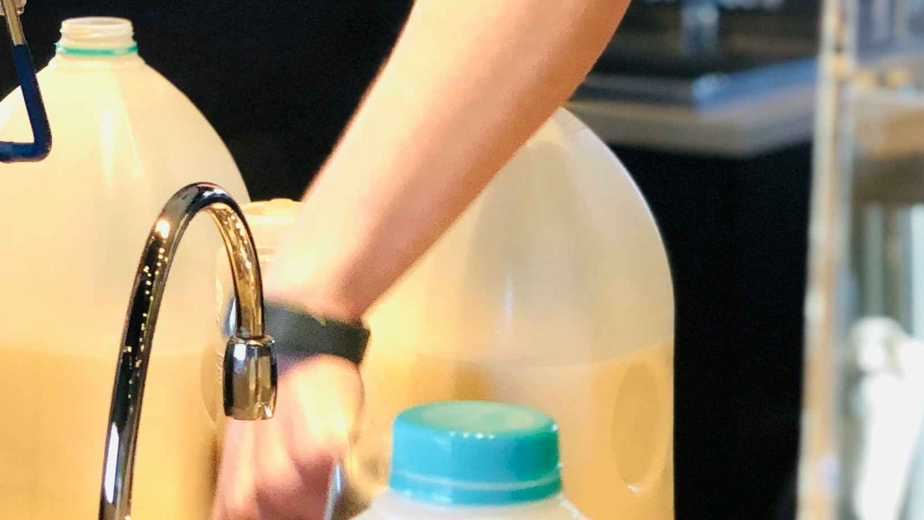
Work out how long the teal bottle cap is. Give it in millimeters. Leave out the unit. 41
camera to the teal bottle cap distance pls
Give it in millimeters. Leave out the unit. 898
